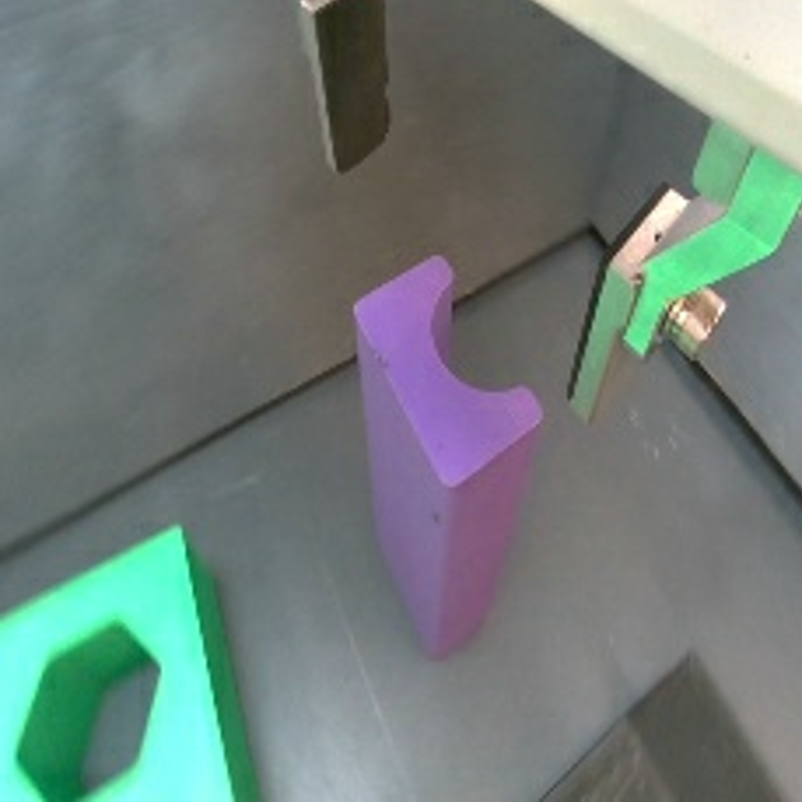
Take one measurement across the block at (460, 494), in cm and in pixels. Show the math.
True span: about 15.2 cm
Endpoints: (436, 257), (475, 633)
Apparent span = sqrt((475 - 436)^2 + (633 - 257)^2) = 378 px
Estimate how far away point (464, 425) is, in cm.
16.0
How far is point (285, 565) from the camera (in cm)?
29.2
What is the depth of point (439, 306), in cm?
18.5
